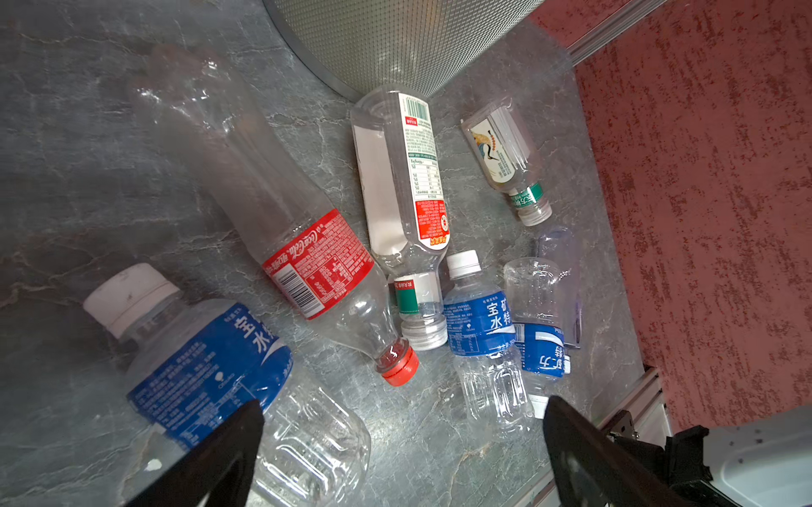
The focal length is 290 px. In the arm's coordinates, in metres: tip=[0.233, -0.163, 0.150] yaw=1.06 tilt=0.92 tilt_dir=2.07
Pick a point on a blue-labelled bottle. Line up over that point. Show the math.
Blue-labelled bottle: at (478, 312)
Where the gripper would land: (313, 384)
Gap right in the image ≈ 0.146 m
Gap up in the image ≈ 0.044 m
Image right, in the arm's axes = (cos(yaw), sin(yaw)) = (cos(1.06), sin(1.06)) = (0.489, 0.872)
Image up, in the arm's axes = (-sin(yaw), cos(yaw)) = (-0.872, 0.489)
Move = gap right × image right + gap up × image up = 0.146 × (0.489, 0.872) + 0.044 × (-0.872, 0.489) = (0.033, 0.149) m
New position = tip + move = (0.233, -0.163) + (0.033, 0.149) = (0.266, -0.014) m
Length of the move = √(0.033² + 0.149²) = 0.153 m
Lined up before the move (within 0.02 m)? 0.153 ≥ 0.02, so no
